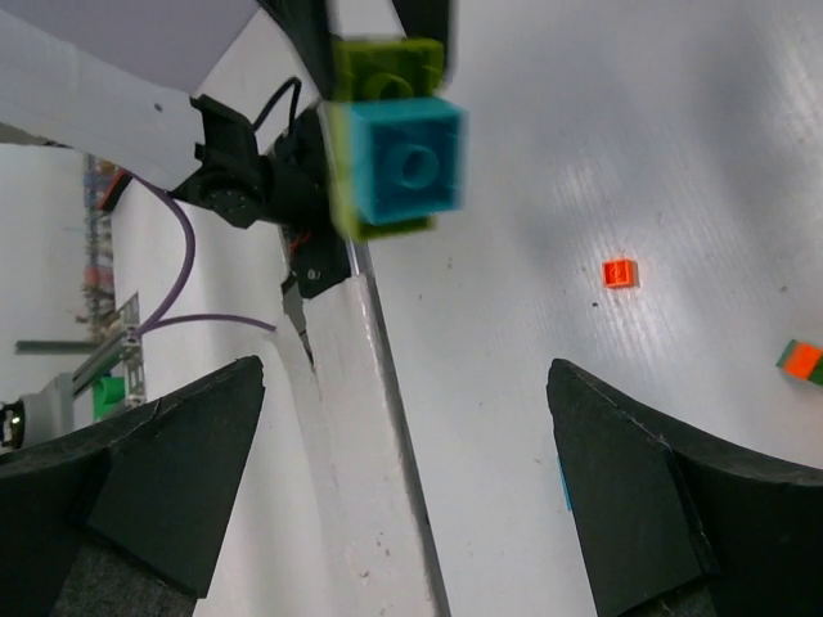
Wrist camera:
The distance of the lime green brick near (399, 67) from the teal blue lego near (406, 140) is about 0.025 meters.
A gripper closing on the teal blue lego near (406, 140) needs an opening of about 0.034 meters.
